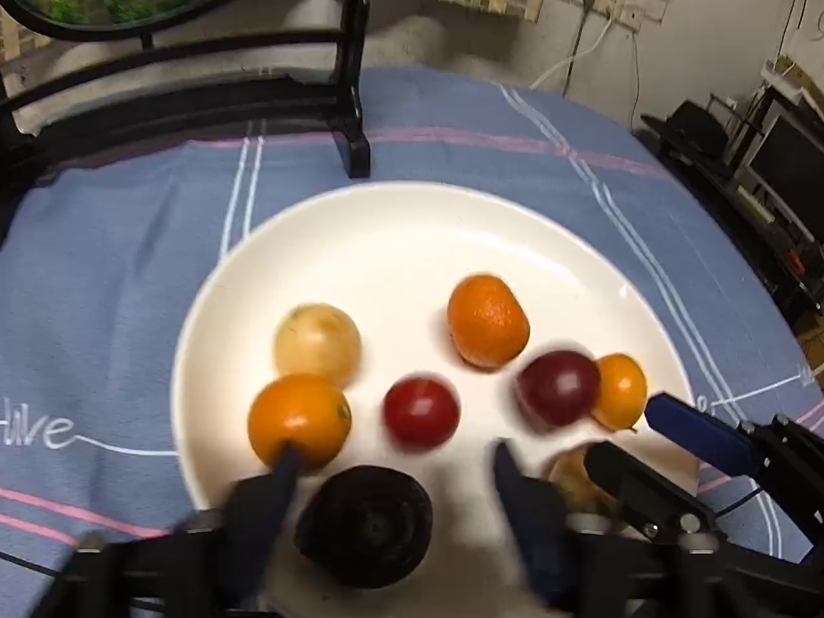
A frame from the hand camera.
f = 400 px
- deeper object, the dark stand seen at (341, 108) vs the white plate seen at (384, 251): dark stand
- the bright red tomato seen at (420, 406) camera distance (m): 0.14
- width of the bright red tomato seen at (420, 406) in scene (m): 0.03
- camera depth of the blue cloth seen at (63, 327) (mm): 173
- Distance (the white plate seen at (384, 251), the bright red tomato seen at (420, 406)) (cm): 11
